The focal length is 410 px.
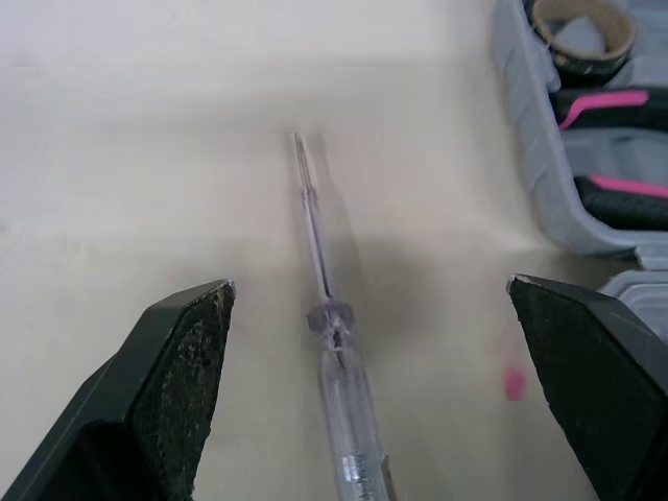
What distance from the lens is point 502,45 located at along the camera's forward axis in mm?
164

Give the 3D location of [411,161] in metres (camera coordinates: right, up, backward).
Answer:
(0.027, 0.032, -0.145)

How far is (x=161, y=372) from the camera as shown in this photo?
62 mm

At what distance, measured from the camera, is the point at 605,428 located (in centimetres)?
6.7

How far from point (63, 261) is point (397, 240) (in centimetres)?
10.4

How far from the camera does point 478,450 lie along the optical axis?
0.11m

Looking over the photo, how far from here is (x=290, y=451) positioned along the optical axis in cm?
10.5

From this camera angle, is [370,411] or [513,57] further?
[513,57]

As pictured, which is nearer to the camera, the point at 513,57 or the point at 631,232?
the point at 631,232

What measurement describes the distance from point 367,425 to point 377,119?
0.341ft

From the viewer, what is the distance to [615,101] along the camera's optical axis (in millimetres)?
139

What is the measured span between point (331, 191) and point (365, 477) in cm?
8.6

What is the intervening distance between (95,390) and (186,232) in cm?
7.6

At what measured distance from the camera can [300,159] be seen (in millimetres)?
143

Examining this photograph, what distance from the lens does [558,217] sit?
13.0 centimetres

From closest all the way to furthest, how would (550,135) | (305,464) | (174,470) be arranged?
1. (174,470)
2. (305,464)
3. (550,135)

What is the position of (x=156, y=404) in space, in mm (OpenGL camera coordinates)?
(-27, -23, -60)

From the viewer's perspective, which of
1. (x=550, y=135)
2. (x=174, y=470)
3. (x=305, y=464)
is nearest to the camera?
(x=174, y=470)

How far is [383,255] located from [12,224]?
11.7cm

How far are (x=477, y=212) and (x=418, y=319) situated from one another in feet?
0.14

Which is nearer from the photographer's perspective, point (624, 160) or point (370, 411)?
point (370, 411)

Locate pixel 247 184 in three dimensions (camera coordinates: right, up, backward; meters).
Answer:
(-0.029, 0.023, -0.137)

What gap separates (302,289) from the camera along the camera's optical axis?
0.12m
